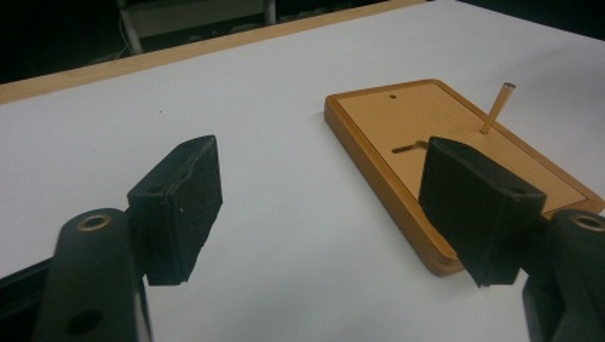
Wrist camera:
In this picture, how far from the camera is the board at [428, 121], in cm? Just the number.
25.1
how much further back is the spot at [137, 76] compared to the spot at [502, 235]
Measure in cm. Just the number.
26.2
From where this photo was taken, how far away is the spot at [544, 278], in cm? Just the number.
6.7
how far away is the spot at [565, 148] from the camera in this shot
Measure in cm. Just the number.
26.5
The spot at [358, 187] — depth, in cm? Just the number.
22.4
